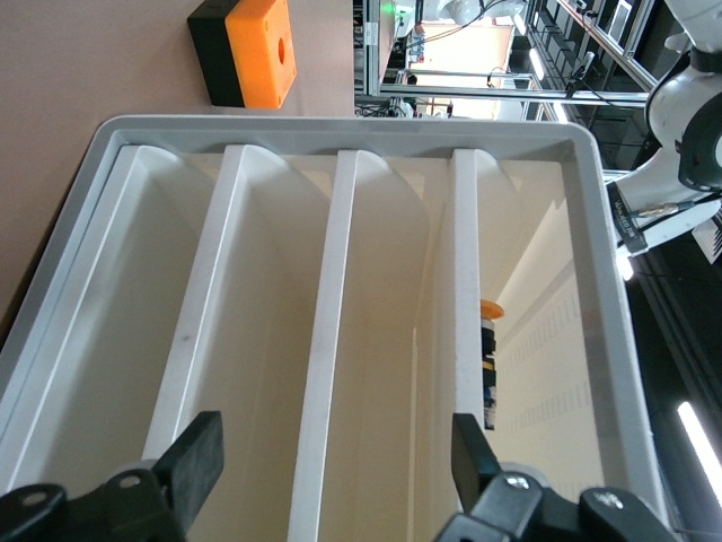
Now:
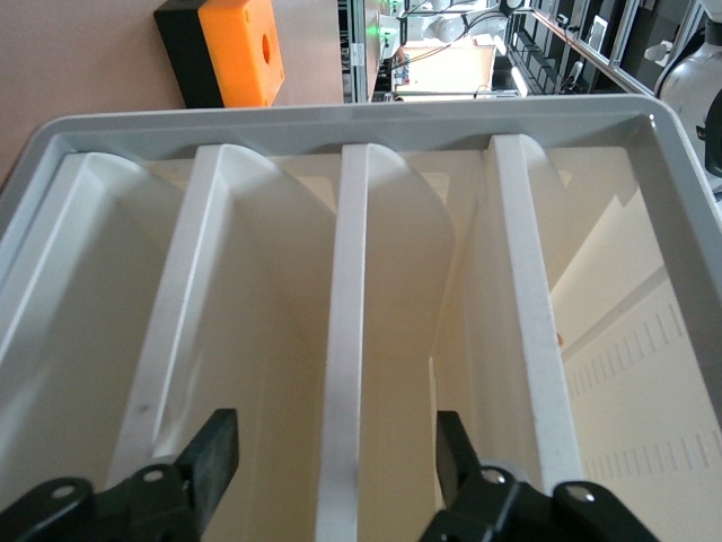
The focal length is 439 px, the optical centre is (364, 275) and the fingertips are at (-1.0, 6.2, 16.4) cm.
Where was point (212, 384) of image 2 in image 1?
[230, 339]
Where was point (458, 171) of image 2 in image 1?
[430, 173]
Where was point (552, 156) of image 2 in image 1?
[504, 166]
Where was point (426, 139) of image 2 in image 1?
[404, 148]
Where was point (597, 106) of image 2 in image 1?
[537, 130]
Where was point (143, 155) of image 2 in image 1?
[182, 149]
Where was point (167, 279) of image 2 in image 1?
[202, 248]
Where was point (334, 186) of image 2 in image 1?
[331, 181]
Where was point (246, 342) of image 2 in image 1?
[255, 303]
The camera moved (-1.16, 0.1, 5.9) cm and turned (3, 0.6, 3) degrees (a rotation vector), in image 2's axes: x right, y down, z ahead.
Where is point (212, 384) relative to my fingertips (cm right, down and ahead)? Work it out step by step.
In image 1: (230, 339)
Lens distortion: small
With the camera's turn undone = (230, 339) rotated by (-3, -0.6, -3) degrees = (228, 370)
Parallax in x = 228 - 212 = 16 px
Pixels from centre = 228 - 364 = -136 px
Depth = (focal length × move right - pixels from centre × move ahead) / parallax = (439 × (-1.16) - (-136) × 5.9) / 16 = (-509.24 - (-802.4)) / 16 = 293.16 / 16 = 18.3 cm
Right of the camera = (x - centre x) × depth / focal length = (212 - 364) × 18.3 / 439 = -6.3 cm
Down from the camera = (y - centre y) × depth / focal length = (384 - 275) × 18.3 / 439 = 4.5 cm
From the fingertips = (right, down, depth) - fingertips = (-6.3, 4.5, 18.3) - (-1.0, 6.2, 16.4) = (-5.3, -1.7, 1.9) cm
Is that point where the fingertips would close? no
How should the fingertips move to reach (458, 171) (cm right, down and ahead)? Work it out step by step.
In image 1: (430, 173)
Lens distortion: small
With the camera's turn undone = (430, 173) rotated by (-3, -0.6, -3) degrees = (420, 194)
Parallax in x = 420 - 458 = -38 px
Pixels from centre = 420 - 364 = 56 px
Depth = (focal length × move right - pixels from centre × move ahead) / parallax = (439 × (-1.16) - 56 × 5.9) / (-38) = (-509.24 - 330.4) / (-38) = -839.64 / (-38) = 22.1 cm
Right of the camera = (x - centre x) × depth / focal length = (458 - 364) × 22.1 / 439 = 4.7 cm
Down from the camera = (y - centre y) × depth / focal length = (171 - 275) × 22.1 / 439 = -5.2 cm
From the fingertips = (right, down, depth) - fingertips = (4.7, -5.2, 22.1) - (-1.0, 6.2, 16.4) = (5.7, -11.4, 5.7) cm
Is that point where the fingertips would close? no
